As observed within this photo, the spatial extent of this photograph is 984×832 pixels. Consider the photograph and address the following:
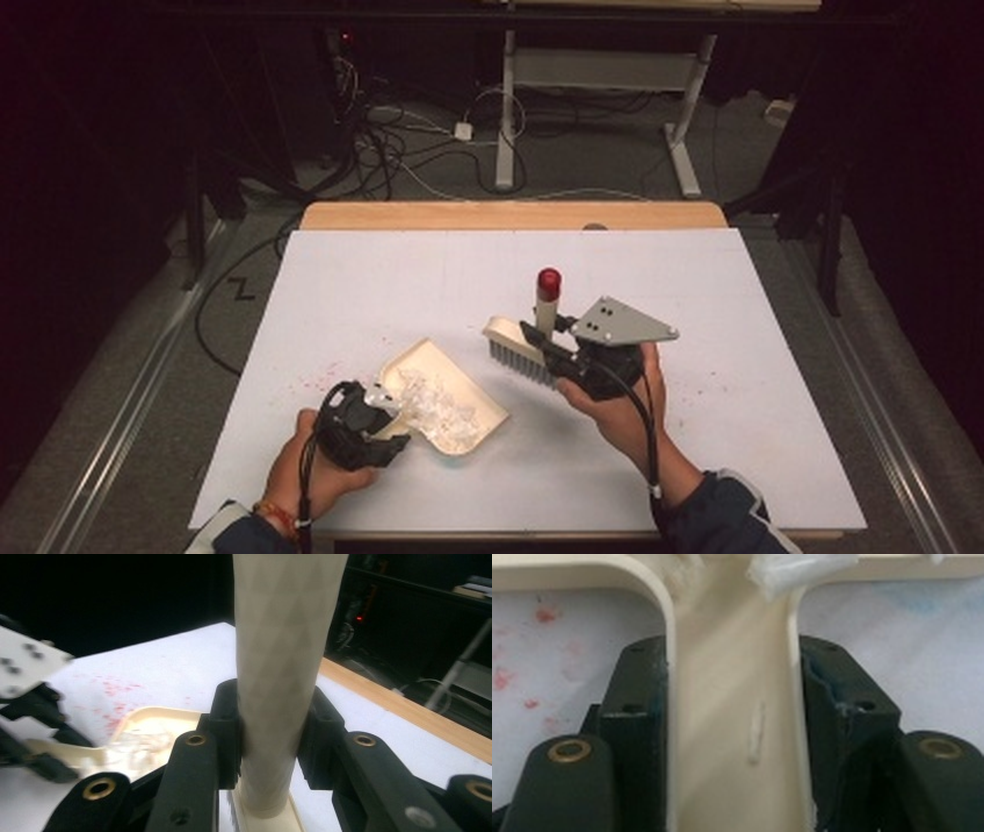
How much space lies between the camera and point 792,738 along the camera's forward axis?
0.272ft

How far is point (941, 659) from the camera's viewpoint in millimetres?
117

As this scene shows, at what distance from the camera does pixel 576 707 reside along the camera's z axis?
0.108 metres

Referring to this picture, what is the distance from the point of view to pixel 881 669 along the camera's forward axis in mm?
116

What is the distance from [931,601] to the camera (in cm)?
11.9

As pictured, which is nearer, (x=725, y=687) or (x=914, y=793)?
(x=914, y=793)

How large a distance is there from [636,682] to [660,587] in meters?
0.020

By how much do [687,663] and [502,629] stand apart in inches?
1.91

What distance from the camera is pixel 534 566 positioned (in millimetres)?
81

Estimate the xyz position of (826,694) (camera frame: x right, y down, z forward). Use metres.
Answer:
(0.013, 0.000, 0.073)

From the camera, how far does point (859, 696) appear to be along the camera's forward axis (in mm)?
70

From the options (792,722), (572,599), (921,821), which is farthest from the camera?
(572,599)

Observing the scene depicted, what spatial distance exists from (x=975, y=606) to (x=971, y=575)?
0.020 m

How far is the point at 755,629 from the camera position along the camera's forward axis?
0.096m

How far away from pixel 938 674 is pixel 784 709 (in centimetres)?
5.0

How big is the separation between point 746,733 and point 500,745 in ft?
0.191

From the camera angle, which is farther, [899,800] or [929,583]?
[929,583]

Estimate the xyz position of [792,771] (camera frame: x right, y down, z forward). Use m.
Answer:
(0.009, 0.014, 0.084)

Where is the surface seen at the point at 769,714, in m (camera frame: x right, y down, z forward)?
(0.006, 0.004, 0.090)

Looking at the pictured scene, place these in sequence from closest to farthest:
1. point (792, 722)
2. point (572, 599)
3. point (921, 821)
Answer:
1. point (921, 821)
2. point (792, 722)
3. point (572, 599)

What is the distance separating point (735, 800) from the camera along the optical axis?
0.087m

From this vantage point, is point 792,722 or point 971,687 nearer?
point 792,722
